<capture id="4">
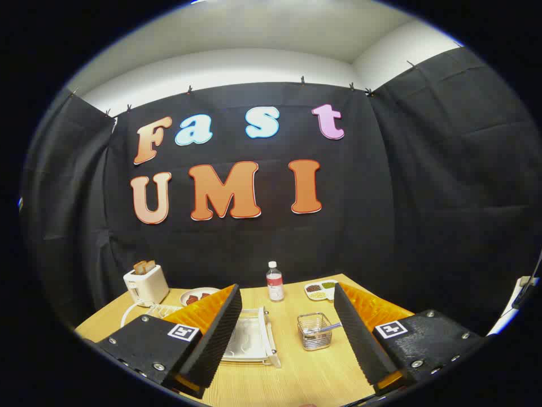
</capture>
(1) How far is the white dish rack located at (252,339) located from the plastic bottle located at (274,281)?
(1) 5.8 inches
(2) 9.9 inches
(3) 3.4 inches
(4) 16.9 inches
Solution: (2) 9.9 inches
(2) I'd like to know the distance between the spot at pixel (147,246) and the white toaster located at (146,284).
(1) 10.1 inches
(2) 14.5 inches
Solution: (2) 14.5 inches
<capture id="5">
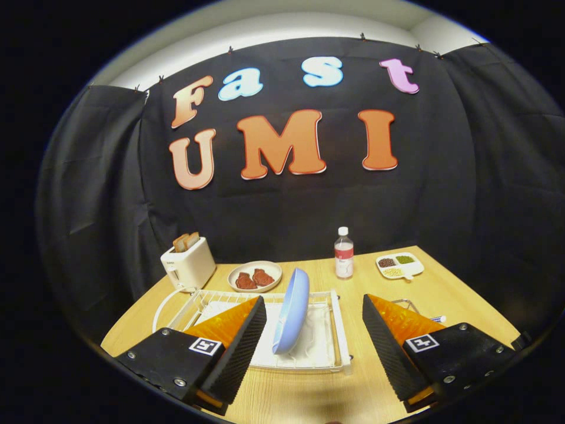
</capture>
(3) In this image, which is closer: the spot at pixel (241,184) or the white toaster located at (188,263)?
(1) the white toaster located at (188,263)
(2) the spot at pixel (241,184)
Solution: (1) the white toaster located at (188,263)
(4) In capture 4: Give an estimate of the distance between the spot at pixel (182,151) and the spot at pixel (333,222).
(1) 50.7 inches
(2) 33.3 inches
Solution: (2) 33.3 inches
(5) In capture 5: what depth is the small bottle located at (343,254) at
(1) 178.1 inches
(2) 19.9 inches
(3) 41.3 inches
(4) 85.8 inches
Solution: (2) 19.9 inches
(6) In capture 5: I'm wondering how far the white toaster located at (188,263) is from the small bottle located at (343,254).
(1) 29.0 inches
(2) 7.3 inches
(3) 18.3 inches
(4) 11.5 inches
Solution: (3) 18.3 inches
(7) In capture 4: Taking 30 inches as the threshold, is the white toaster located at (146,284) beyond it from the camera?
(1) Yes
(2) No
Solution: (2) No
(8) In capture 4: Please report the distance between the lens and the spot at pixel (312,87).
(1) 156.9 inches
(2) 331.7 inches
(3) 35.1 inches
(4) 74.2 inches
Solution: (3) 35.1 inches
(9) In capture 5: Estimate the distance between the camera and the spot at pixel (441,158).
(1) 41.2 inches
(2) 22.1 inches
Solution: (2) 22.1 inches
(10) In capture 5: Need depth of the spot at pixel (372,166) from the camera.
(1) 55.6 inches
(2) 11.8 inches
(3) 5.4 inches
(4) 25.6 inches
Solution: (4) 25.6 inches
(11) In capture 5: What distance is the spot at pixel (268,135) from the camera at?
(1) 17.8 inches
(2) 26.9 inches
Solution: (2) 26.9 inches
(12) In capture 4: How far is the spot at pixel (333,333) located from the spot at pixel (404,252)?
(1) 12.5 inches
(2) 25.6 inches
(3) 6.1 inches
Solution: (2) 25.6 inches
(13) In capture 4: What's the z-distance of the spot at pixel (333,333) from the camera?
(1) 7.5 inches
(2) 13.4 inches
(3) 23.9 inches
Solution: (2) 13.4 inches
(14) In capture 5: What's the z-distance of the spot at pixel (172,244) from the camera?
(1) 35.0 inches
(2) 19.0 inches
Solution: (1) 35.0 inches
